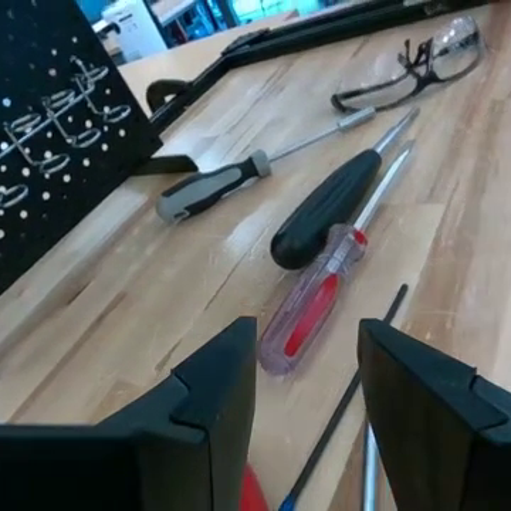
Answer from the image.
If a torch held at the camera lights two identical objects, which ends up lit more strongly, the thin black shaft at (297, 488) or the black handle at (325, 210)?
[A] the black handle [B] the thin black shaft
[B] the thin black shaft

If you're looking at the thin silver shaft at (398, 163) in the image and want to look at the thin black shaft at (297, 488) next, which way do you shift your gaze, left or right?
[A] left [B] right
[A] left

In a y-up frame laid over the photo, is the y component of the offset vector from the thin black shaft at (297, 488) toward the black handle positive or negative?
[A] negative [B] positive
[B] positive

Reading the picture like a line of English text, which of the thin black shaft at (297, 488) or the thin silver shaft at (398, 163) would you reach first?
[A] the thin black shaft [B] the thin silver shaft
[A] the thin black shaft

